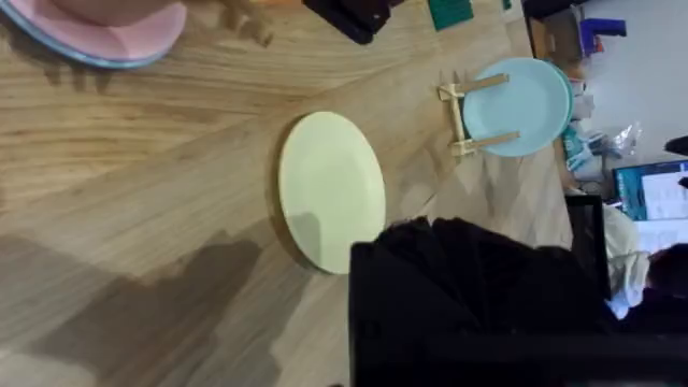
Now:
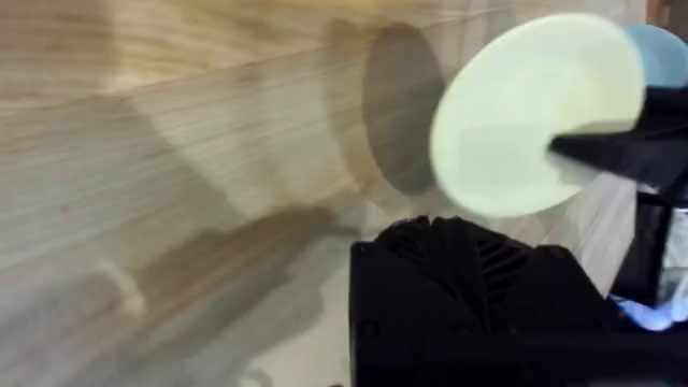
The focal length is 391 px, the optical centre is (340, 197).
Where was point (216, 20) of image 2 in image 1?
[153, 111]
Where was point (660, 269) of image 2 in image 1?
[606, 260]
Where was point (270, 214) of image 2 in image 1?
[228, 272]
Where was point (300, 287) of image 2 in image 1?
[269, 337]
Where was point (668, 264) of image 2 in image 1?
[611, 256]
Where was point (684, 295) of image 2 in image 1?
[631, 282]
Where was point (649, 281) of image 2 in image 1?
[599, 274]
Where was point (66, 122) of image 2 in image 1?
[25, 220]
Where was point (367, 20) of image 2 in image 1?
[287, 89]
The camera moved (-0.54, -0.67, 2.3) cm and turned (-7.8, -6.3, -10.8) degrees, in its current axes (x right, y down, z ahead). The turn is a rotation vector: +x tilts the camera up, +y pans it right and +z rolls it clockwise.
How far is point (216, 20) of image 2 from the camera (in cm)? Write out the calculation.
Match in image 1: (153, 111)
Lens distortion: small
Corrected for the turn = (153, 111) rotated by (7.8, 6.3, 10.8) degrees = (220, 28)
Disparity in y = 28 − 20 = 8 px, too small to triangulate
Depth by eye ≈ 15.9 cm
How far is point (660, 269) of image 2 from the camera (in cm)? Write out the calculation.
Match in image 1: (606, 260)
Lens distortion: small
Corrected for the turn = (606, 260) rotated by (7.8, 6.3, 10.8) degrees = (654, 265)
Disparity in x = 654 − 660 = -6 px, too small to triangulate
Depth by eye ≈ 135.7 cm
